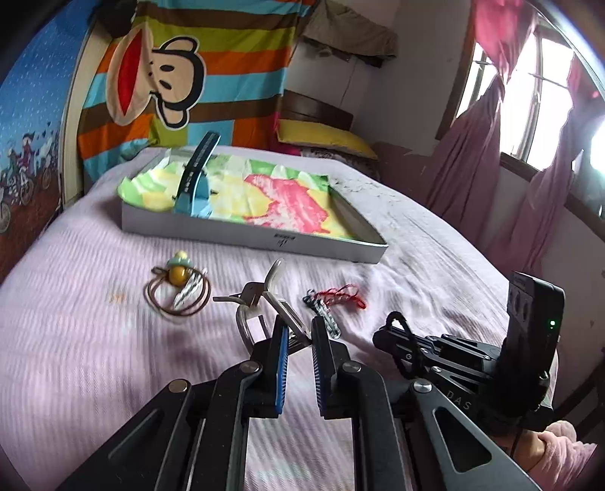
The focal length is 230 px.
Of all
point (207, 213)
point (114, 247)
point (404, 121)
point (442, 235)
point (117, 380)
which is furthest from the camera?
point (404, 121)

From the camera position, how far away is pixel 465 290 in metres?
0.308

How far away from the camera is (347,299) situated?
0.254m

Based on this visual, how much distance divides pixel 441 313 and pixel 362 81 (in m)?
2.050

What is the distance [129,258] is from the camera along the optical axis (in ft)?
0.541

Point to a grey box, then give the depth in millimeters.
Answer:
(241, 230), 231 millimeters

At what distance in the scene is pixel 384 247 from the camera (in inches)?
12.38

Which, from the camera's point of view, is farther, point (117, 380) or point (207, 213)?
point (207, 213)

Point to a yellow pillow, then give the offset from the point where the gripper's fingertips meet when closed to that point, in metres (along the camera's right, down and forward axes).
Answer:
[325,138], offset (0.155, -0.771, 1.091)

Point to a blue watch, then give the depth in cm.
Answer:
[194,181], 21.0 cm

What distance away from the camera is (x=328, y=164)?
2.050 feet

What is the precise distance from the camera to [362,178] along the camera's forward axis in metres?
0.615

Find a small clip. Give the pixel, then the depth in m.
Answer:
[253,294], 0.139 m

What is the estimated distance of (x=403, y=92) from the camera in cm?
121.6

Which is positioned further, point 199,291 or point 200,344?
point 199,291

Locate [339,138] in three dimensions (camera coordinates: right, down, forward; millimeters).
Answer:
(249, -762, 1265)

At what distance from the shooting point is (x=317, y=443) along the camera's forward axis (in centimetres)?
10.0

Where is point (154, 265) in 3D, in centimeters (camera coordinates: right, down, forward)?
(-12.8, 0.2, 17.9)

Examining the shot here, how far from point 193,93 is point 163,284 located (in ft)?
4.855

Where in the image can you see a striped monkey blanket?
[182, 76]

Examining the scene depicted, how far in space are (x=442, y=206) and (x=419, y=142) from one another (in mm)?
466

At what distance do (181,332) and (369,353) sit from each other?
0.158 m
